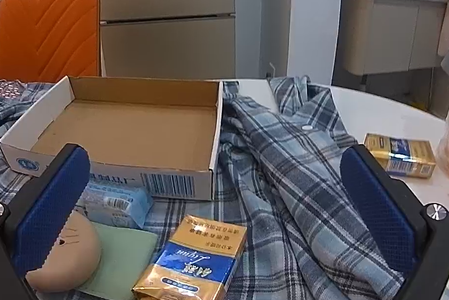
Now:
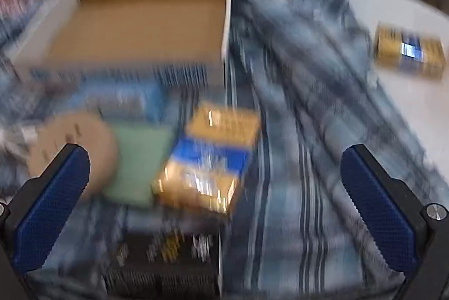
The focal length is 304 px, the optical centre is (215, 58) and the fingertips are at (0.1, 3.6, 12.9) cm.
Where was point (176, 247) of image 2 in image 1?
out of view
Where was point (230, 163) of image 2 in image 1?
[214, 270]
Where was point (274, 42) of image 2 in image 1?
[263, 154]
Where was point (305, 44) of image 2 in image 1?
[294, 156]
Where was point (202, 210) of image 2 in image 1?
out of view
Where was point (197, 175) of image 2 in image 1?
[180, 278]
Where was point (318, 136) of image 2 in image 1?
[305, 244]
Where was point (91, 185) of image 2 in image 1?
[70, 278]
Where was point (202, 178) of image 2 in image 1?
[185, 281]
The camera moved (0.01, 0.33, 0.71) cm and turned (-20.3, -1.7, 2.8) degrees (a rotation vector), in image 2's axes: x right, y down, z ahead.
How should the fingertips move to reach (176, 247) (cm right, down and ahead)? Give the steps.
In image 1: out of view, so can't triangulate
Depth ≈ 15.3 cm
Right of the camera ≈ -2.3 cm
Down from the camera ≈ 11.2 cm
From the fingertips = (right, down, depth) - fingertips = (-2.3, 11.2, 15.3) - (0.1, 3.6, 12.9) = (-2.4, 7.6, 2.4) cm
If I closed now, would that point be between the fingertips? no
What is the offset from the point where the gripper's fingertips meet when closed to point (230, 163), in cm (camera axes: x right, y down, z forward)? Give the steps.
In image 1: (214, 270)
Lens distortion: too large to triangulate
Depth ≈ 19.9 cm
Right of the camera ≈ 1.1 cm
Down from the camera ≈ 7.2 cm
From the fingertips = (right, down, depth) - fingertips = (1.1, 7.2, 19.9) - (0.1, 3.6, 12.9) = (1.0, 3.6, 7.0) cm
If I closed now, would that point be between the fingertips? no
